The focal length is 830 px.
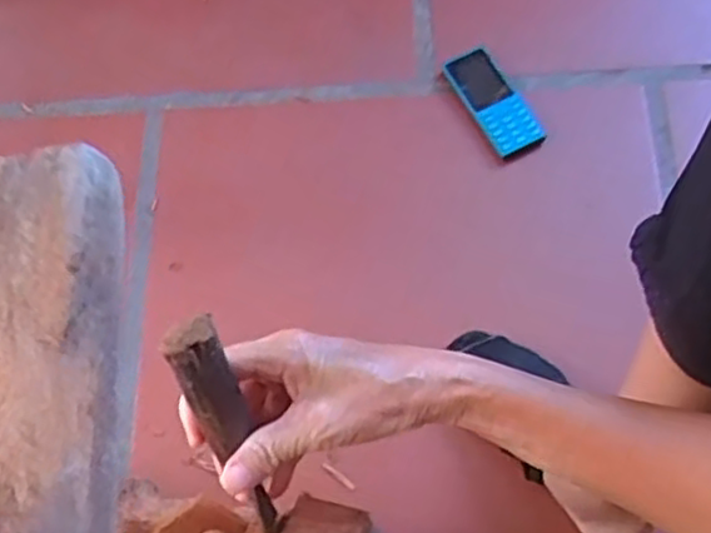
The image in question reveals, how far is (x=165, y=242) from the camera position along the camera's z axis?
33.66 inches

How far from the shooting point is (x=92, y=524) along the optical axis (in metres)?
0.291

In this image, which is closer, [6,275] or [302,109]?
[6,275]

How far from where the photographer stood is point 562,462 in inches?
16.68

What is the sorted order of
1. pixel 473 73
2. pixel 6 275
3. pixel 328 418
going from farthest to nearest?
pixel 473 73 → pixel 328 418 → pixel 6 275

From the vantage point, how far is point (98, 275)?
0.313 meters

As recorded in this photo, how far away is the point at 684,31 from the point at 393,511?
2.066ft

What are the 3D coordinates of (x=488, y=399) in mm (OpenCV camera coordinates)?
(68, 68, 421)

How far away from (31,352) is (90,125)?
0.653 m

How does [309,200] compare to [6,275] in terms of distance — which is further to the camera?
[309,200]

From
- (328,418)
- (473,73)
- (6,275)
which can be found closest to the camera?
(6,275)

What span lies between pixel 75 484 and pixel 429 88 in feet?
2.116

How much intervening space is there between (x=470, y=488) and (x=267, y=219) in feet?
1.170

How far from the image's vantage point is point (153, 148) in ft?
2.850

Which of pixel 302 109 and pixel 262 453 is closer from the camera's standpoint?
pixel 262 453

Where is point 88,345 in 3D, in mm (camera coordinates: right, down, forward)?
(-98, 29, 307)

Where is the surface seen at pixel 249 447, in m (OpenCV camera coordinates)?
(-0.053, 0.092, 0.420)

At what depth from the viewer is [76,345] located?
304 millimetres

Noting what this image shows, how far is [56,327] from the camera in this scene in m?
0.302

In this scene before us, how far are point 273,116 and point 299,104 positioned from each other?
0.099 feet

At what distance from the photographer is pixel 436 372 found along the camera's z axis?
422 mm

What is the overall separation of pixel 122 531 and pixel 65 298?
0.732ft

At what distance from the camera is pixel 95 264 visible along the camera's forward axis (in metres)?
0.312
